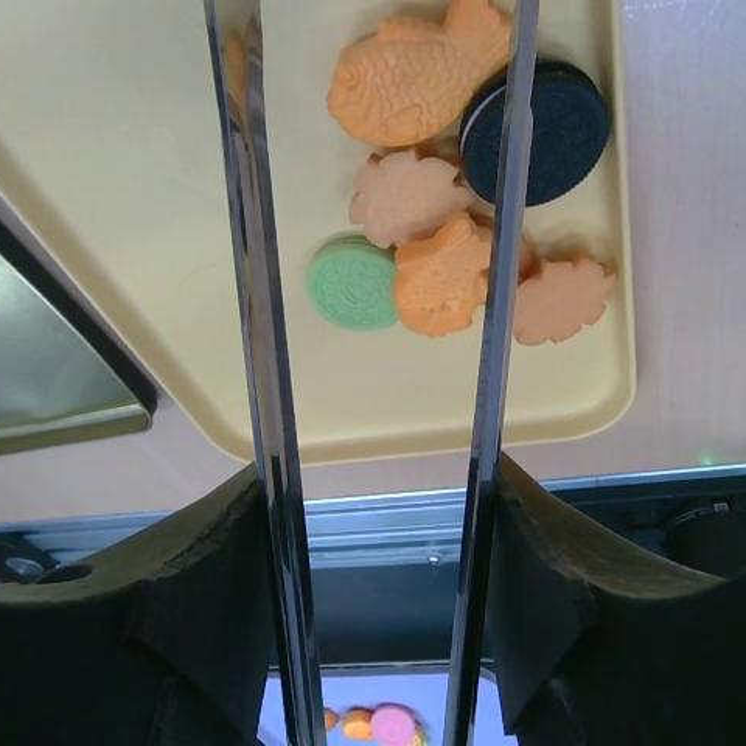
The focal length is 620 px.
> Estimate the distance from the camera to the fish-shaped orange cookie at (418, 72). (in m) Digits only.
0.178
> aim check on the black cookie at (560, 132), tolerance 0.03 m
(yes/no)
No.
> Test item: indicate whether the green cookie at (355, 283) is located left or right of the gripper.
left
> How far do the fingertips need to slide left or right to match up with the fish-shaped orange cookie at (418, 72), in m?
0.010 to the right
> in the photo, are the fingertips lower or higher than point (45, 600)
Higher.
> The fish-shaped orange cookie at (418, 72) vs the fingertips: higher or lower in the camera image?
Higher.
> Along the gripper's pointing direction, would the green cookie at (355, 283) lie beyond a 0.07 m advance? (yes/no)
Yes.
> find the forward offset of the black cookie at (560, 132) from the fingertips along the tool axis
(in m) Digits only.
0.097
